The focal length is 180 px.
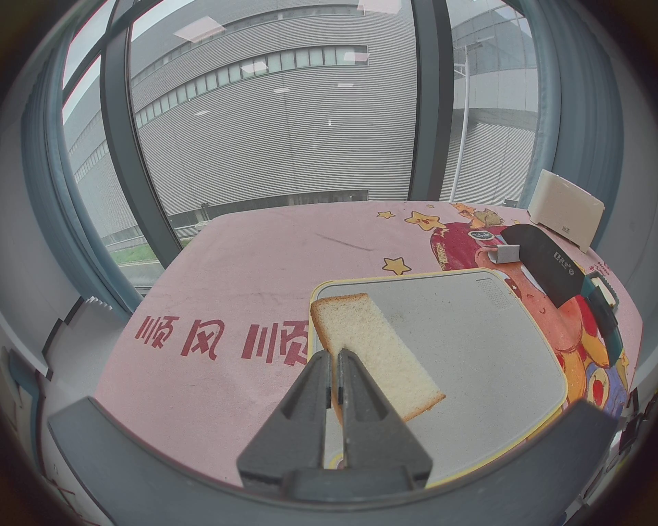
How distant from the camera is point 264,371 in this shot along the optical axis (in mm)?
134

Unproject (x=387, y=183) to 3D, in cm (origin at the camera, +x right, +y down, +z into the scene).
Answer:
(26.1, -34.9, 75.5)

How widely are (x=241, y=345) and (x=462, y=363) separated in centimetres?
20.2

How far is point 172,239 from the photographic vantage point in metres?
0.883

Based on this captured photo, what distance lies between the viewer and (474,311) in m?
0.161

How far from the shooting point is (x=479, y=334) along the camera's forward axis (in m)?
0.138

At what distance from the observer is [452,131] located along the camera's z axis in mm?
578

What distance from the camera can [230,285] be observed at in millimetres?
226

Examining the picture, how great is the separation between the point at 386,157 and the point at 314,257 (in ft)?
2.173

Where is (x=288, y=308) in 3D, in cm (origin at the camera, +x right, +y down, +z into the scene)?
(-4.5, 5.1, 19.2)

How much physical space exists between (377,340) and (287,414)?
0.058m

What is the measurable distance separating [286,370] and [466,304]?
0.649 feet

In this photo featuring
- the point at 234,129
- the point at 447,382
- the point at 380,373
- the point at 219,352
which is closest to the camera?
the point at 380,373

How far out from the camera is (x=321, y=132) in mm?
635

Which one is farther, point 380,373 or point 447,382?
point 447,382

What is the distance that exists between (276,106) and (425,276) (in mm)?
792

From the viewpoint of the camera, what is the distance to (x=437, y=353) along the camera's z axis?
0.133 metres

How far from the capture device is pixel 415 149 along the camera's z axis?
667 mm

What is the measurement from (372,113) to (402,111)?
4.92 inches

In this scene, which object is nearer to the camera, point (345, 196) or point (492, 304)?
point (492, 304)

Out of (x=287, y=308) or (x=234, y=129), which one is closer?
(x=287, y=308)

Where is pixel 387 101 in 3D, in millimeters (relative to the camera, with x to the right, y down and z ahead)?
(225, -626, 548)

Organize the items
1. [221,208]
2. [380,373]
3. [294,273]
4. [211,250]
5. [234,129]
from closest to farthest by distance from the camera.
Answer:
[380,373] < [294,273] < [211,250] < [234,129] < [221,208]
